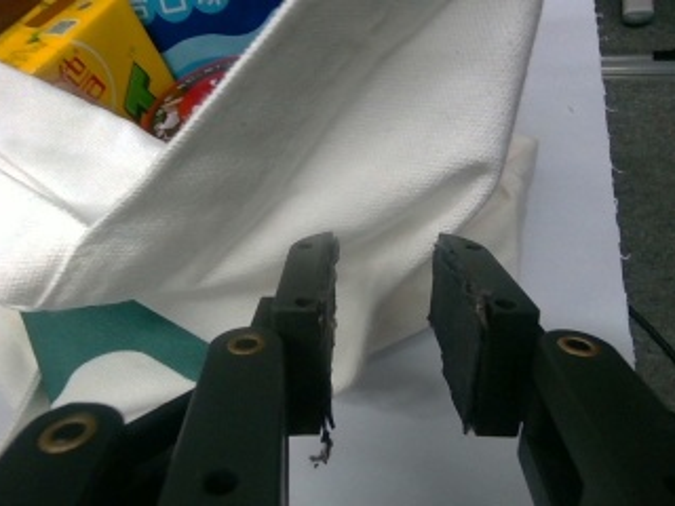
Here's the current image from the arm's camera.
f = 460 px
Q1. Estimate the distance from the camera to pixel (543, 209). In centimetres, please. Number only.
A1. 20.5

Q2. Which has the lower depth value, pixel (302, 365) or the yellow carton located at (72, 53)?
A2. pixel (302, 365)

Q3. Say the depth of pixel (26, 138). In centimetres, please. Number only.
A3. 13.3

Q4. How much is the distance from the yellow carton located at (72, 53) to pixel (100, 340)? In centimetres, please. Number only.
A4. 10.1

